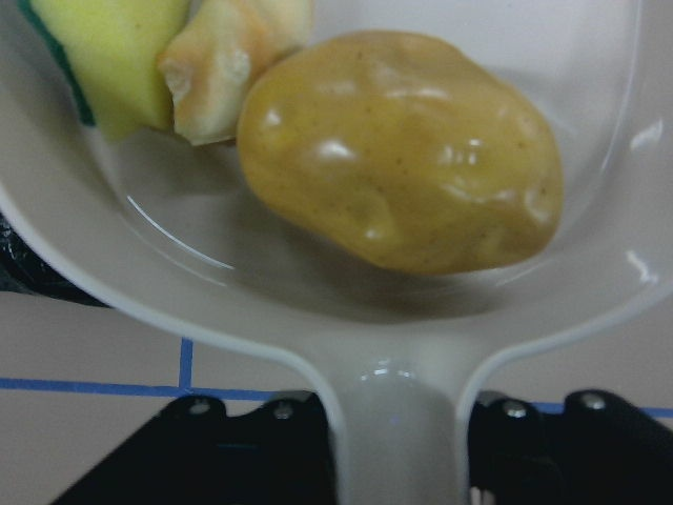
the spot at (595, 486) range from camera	9cm
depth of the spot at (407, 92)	14cm
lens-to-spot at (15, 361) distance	39cm
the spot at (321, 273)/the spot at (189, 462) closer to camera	The spot at (189, 462)
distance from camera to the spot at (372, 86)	14cm
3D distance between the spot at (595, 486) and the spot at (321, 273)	11cm
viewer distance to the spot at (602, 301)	15cm
